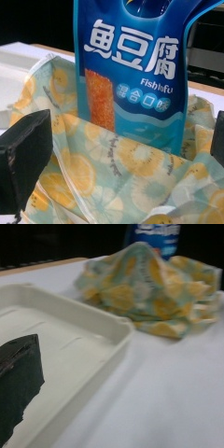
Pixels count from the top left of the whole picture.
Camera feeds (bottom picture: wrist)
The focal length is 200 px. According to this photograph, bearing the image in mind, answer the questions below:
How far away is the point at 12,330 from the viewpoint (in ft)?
0.880

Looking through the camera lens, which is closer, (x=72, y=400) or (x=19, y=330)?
(x=72, y=400)

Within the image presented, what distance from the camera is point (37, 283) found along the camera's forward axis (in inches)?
16.42

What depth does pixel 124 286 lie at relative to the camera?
0.969 ft

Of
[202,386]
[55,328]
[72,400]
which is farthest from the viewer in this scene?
[55,328]

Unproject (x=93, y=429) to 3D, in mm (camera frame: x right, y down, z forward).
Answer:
(-15, 79, 170)

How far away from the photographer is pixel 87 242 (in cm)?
144.1

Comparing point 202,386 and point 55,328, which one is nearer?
point 202,386

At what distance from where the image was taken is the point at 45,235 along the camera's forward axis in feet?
5.678

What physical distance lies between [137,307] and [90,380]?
0.491 feet

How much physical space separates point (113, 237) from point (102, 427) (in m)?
1.395

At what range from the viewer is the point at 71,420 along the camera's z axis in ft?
0.567

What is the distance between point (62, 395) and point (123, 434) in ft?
0.224

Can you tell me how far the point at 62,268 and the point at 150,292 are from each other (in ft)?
1.034

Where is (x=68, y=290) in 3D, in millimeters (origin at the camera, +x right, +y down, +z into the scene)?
(-86, -90, 405)

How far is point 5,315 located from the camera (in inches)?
11.61

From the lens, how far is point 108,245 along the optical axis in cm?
140.2
